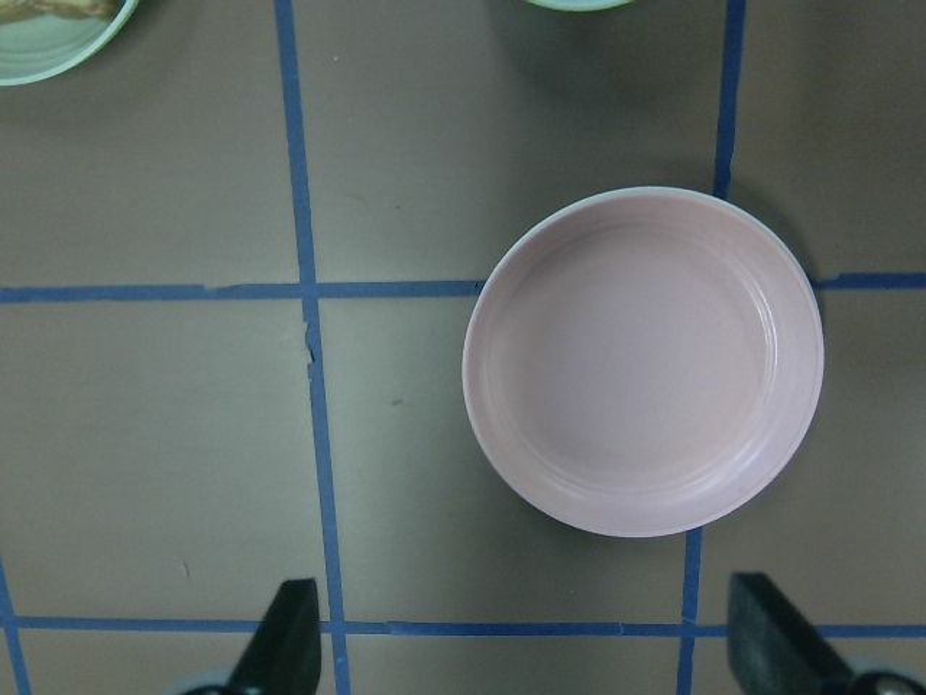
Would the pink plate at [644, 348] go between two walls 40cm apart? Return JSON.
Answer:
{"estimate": true}
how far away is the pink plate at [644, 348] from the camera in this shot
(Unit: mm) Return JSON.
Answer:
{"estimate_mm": 395}
